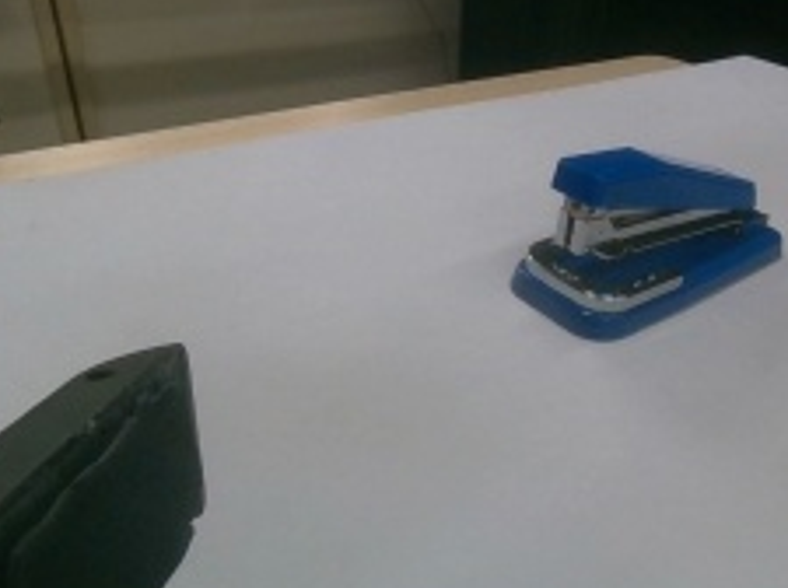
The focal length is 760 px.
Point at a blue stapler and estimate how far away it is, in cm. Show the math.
Location: (663, 236)
Endpoints: (588, 154), (672, 312)
Apparent size = sqrt((672 - 588)^2 + (312 - 154)^2) = 179 px
Actual size ≈ 7.0 cm
Distance from the camera = focal length * actual size / apparent size = 760 * 7.0 / 179 = 29.7 cm
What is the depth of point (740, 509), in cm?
22.3
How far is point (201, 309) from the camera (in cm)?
29.0
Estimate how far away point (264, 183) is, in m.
0.388
